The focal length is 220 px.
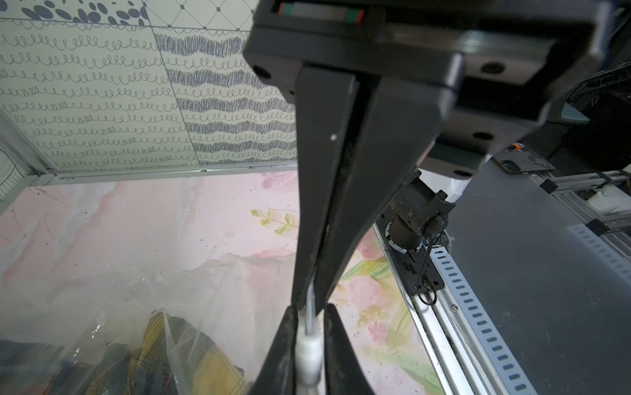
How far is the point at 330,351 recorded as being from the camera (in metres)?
0.069

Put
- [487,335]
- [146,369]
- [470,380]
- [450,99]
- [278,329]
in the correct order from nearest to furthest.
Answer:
1. [450,99]
2. [278,329]
3. [146,369]
4. [470,380]
5. [487,335]

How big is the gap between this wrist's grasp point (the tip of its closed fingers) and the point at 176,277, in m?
0.359

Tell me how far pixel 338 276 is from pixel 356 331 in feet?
1.043

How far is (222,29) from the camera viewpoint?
0.411m

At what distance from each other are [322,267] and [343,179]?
0.029 m

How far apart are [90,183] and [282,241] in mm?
435

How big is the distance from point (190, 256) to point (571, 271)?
727 millimetres

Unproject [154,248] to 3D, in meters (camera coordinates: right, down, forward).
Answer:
(-0.280, 0.094, 0.395)

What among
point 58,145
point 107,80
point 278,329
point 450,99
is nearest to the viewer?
point 450,99

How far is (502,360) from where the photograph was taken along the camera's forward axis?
0.328 meters

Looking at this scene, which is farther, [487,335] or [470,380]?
[487,335]

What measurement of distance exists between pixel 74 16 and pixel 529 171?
106.6 centimetres

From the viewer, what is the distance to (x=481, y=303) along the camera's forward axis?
38.0cm

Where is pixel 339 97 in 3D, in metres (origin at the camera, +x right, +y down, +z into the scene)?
(0.008, -0.026, 0.066)

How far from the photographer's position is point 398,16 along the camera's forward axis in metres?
0.064

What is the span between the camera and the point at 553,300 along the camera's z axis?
39.5 cm

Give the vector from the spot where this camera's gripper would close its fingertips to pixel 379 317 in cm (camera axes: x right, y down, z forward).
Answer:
(10.9, 13.8, 26.0)

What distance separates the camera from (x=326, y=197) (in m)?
0.072

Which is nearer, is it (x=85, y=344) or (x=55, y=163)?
(x=85, y=344)

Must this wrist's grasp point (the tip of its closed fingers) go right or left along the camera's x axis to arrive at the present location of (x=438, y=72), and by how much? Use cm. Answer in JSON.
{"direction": "right", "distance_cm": 3.3}

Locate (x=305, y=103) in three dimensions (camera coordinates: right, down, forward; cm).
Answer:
(-0.2, -2.6, 6.9)

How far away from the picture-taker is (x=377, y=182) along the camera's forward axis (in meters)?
0.065

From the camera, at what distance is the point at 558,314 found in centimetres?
37.8

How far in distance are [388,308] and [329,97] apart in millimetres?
383

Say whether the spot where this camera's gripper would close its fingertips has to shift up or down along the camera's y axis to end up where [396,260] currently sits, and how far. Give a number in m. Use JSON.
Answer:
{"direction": "down", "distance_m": 0.069}
